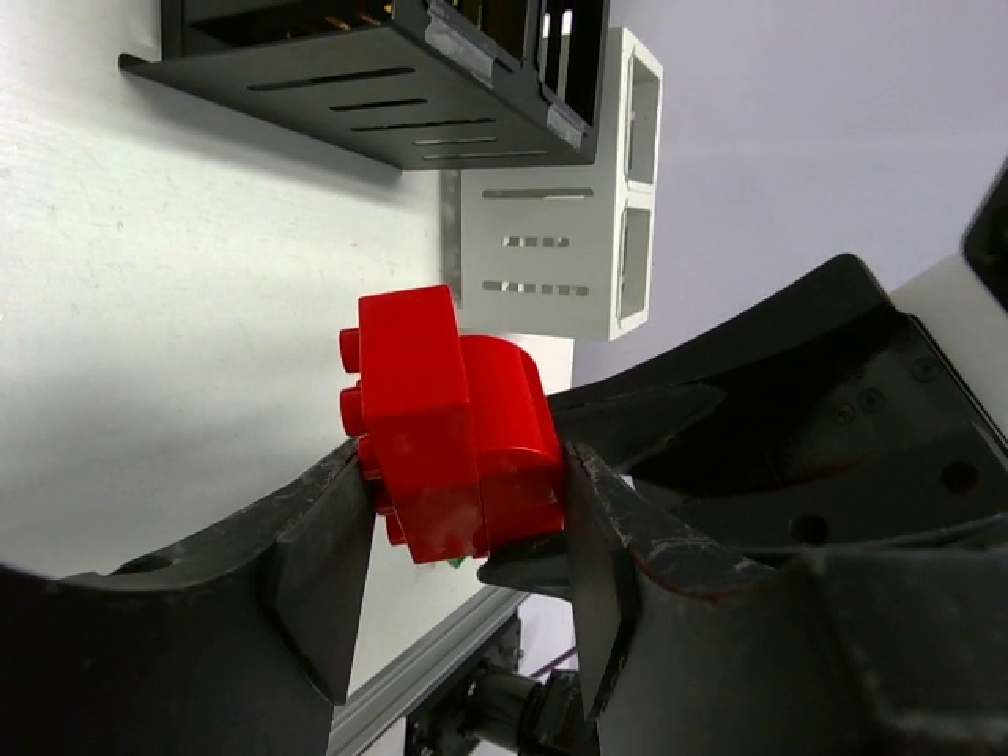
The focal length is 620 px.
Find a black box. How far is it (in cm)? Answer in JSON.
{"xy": [403, 82], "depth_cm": 22.7}
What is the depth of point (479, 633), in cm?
56.5
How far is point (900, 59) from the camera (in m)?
0.612
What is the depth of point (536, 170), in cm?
40.3
